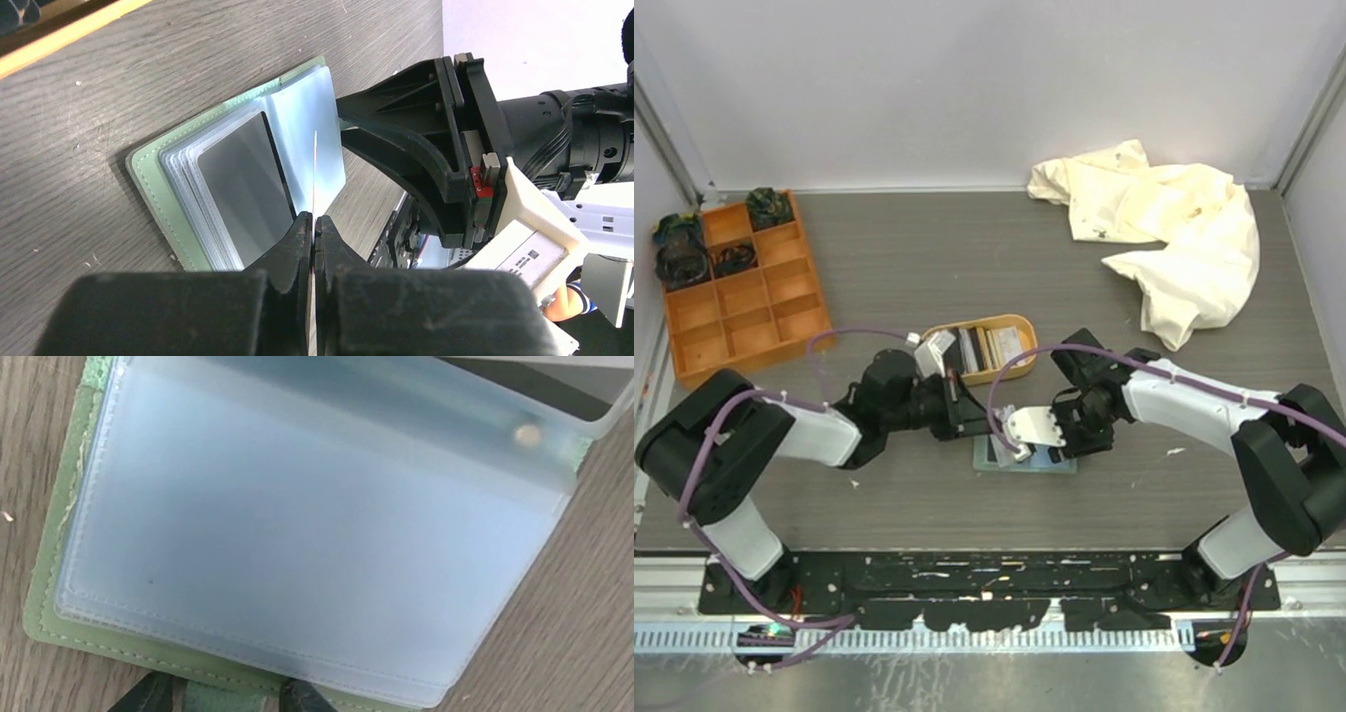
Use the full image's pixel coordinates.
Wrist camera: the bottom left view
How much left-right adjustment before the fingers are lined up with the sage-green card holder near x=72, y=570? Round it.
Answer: 1 in to the left.
